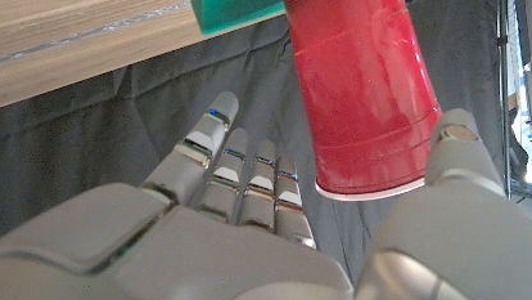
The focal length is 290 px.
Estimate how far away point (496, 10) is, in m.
0.990
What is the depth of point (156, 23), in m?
0.415
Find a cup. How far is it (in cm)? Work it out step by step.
Location: (370, 68)
Opposite edges: (298, 80), (422, 57)
Span in the image = √((422 - 298)² + (80 - 57)²) = 126 px
True span ≈ 7.1 cm
Distance from the camera = focal length × true span / span in the image = 290 × 7.1 / 126 = 16.3 cm
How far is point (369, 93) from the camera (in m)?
0.155
